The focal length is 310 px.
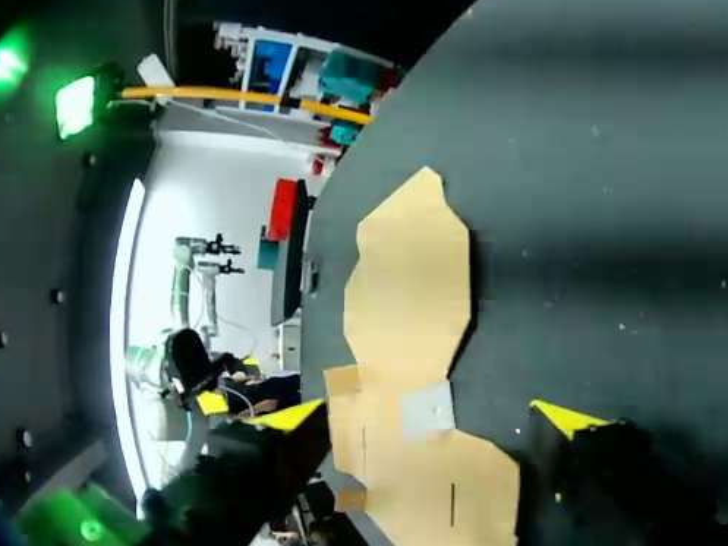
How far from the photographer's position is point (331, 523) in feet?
7.402

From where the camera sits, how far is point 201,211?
3.084 meters

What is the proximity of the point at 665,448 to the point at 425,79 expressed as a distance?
15.52 inches

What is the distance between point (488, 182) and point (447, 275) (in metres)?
0.074

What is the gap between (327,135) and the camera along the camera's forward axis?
3413 mm

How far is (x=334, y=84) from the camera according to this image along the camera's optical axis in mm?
2254

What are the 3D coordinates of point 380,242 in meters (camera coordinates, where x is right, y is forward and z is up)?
(0.018, 0.350, 0.035)

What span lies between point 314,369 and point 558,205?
62.6cm

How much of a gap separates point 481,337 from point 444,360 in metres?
0.039

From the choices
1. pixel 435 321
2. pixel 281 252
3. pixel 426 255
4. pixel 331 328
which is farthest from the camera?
pixel 281 252

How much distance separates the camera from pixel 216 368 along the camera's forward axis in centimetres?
43.9

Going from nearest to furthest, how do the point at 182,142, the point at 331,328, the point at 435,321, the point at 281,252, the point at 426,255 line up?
the point at 435,321, the point at 426,255, the point at 331,328, the point at 281,252, the point at 182,142

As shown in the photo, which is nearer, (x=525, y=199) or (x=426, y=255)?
(x=525, y=199)

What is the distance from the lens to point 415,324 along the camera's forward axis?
25.8 cm

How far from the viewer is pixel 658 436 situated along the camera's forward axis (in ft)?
0.218

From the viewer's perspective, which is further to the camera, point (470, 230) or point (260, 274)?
point (260, 274)

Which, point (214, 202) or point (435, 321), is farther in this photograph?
point (214, 202)

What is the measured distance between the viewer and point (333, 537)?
6.661 ft

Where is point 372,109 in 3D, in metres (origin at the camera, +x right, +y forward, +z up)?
(0.020, 2.424, 1.434)

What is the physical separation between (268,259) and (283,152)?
5.909 ft

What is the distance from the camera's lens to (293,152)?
347.0cm

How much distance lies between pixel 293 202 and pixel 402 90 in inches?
46.89

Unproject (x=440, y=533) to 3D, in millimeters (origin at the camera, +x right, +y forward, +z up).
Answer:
(53, 187, -224)
